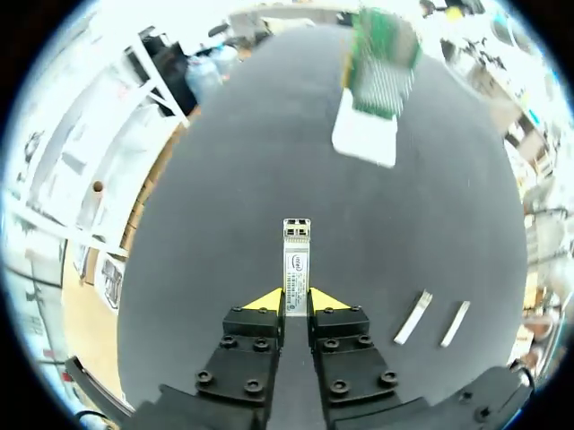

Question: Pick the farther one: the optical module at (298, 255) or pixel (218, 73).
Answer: pixel (218, 73)

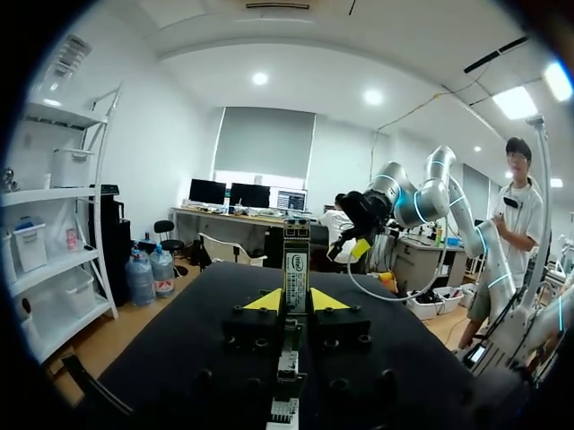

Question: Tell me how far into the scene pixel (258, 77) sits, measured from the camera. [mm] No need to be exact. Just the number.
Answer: 1894

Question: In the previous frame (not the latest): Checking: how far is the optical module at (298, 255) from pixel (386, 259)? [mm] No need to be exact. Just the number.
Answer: 113

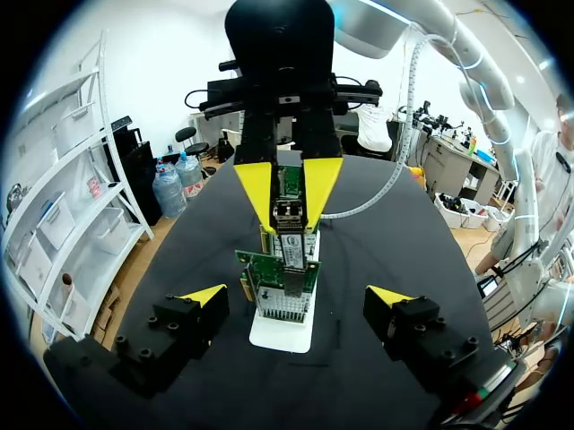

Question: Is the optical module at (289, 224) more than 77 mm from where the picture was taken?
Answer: yes

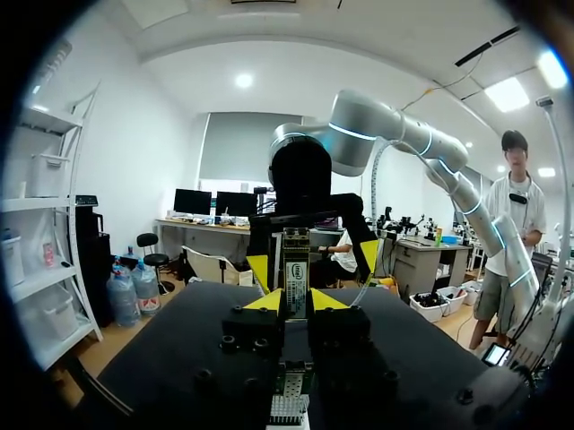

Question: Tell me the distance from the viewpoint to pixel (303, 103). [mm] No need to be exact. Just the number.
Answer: 2446

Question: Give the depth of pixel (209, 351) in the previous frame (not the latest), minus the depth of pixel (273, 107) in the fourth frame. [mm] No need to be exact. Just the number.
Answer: -2427

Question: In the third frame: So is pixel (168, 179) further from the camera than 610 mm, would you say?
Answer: yes

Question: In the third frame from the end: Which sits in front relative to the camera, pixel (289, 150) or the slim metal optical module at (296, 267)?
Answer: slim metal optical module at (296, 267)

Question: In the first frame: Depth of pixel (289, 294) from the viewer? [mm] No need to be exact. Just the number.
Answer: 105

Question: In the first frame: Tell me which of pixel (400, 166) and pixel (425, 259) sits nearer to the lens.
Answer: pixel (425, 259)

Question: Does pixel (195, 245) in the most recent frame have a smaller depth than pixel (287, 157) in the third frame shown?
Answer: no

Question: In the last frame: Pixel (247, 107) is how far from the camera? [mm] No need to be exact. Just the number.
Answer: 2649

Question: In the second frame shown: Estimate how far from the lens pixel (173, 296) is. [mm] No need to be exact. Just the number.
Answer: 1417

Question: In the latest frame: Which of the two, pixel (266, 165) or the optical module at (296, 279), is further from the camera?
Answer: pixel (266, 165)

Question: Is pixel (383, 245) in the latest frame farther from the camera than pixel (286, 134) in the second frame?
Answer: no

